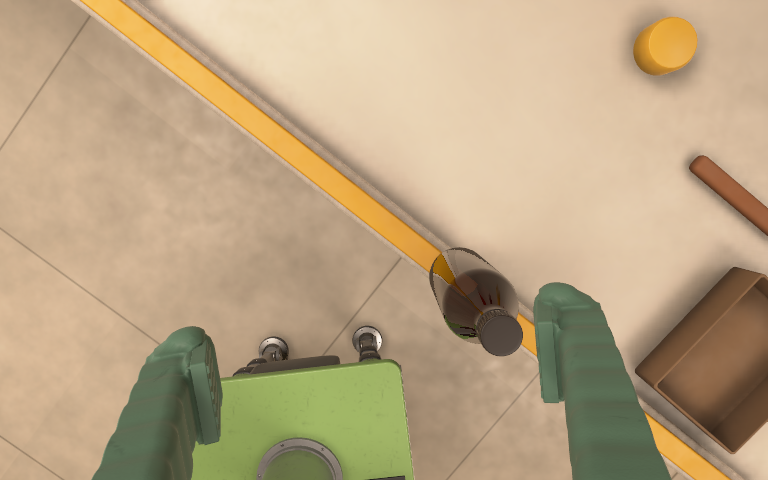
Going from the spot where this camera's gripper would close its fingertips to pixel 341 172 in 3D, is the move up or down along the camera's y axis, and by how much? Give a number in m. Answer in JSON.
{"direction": "up", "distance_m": 0.136}

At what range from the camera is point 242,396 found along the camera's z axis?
1130 mm

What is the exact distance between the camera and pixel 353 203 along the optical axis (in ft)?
2.035

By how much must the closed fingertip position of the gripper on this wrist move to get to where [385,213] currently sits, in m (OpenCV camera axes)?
(0.005, -0.082, 0.393)

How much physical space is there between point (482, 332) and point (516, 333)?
0.027 m

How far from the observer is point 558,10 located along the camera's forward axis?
0.648 m

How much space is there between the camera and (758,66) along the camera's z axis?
25.81 inches

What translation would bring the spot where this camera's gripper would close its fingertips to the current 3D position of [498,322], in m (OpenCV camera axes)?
(0.093, 0.016, 0.163)

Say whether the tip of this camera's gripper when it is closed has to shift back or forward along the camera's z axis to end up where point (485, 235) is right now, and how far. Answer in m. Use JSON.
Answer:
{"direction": "forward", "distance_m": 0.457}

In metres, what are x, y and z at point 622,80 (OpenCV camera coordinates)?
(0.314, -0.210, 0.658)

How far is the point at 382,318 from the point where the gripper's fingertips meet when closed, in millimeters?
1424

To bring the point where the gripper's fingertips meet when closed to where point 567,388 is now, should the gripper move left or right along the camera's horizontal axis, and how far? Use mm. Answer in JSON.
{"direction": "right", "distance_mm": 55}

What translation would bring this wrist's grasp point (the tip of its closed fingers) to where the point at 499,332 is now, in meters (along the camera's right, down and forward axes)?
(0.094, 0.024, 0.164)

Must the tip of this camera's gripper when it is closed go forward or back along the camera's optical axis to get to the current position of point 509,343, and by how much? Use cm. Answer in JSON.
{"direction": "forward", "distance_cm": 16.5}

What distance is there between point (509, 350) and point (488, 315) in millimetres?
31

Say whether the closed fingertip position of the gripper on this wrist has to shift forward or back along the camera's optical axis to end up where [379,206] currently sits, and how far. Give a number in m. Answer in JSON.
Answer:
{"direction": "forward", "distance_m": 0.392}

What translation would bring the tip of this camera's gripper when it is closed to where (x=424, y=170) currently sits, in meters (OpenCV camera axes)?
(0.058, -0.142, 0.446)

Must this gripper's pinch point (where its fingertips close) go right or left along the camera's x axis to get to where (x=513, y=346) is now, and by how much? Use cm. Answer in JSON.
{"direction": "right", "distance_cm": 10.5}

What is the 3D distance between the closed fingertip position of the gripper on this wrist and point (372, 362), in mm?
928

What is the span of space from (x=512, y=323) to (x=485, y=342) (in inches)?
1.02
